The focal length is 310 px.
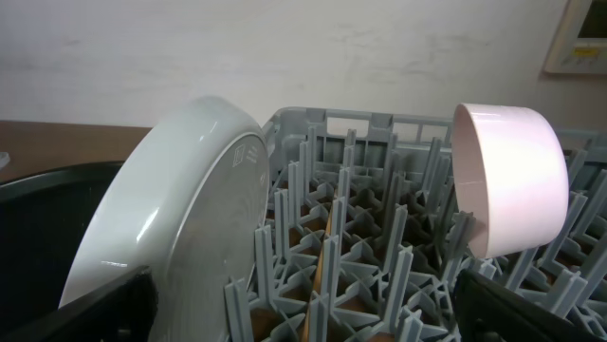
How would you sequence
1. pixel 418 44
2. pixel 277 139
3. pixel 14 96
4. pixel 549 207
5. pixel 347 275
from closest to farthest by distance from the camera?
pixel 549 207 < pixel 347 275 < pixel 277 139 < pixel 418 44 < pixel 14 96

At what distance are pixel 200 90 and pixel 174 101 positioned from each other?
0.205ft

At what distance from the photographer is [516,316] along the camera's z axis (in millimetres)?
66

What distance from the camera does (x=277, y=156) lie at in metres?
0.436

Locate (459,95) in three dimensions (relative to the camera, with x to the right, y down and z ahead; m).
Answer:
(0.289, -0.135, 0.557)

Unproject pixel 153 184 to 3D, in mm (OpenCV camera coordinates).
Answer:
(-50, 5, 105)

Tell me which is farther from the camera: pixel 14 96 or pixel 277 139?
pixel 14 96

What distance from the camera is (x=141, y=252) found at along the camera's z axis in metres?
0.094

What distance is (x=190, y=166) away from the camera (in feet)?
0.375

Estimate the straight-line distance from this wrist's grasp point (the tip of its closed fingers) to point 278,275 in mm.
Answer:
212

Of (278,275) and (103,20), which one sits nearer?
(278,275)

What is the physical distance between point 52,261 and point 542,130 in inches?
17.68

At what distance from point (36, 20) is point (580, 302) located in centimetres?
90.1

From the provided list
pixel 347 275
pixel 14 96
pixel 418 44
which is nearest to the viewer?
pixel 347 275

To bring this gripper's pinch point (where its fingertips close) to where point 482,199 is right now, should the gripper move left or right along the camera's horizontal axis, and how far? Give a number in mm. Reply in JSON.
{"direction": "right", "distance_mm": 119}

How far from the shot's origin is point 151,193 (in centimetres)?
10.3

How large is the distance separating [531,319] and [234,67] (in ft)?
1.952

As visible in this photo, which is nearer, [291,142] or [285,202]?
[285,202]

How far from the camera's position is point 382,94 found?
1.895 feet

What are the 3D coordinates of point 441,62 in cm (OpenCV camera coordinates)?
(24.6, -18.8, 53.5)

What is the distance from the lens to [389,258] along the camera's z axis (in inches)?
11.69

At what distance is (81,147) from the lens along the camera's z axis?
57.9 cm

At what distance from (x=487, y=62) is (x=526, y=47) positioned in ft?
0.198

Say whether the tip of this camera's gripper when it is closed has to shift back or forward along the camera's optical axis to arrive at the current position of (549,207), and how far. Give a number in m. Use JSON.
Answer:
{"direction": "forward", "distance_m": 0.093}

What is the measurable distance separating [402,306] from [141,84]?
2.014ft

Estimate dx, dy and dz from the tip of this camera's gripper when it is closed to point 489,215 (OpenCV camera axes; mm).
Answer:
(119, -7, 96)

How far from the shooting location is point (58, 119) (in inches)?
26.61
